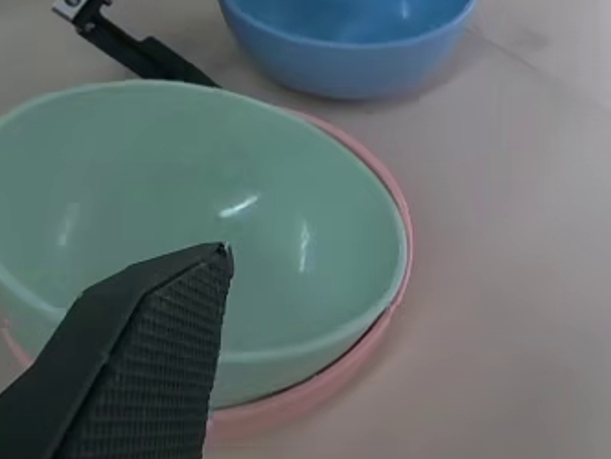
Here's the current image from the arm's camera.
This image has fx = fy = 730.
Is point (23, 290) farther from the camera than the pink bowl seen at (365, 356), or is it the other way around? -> pink bowl seen at (365, 356)
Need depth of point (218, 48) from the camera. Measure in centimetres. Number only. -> 39.4
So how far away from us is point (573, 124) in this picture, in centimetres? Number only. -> 36.2
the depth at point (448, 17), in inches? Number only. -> 14.4
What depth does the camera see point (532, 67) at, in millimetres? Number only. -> 392
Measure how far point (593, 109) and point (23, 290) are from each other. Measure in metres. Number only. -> 0.296
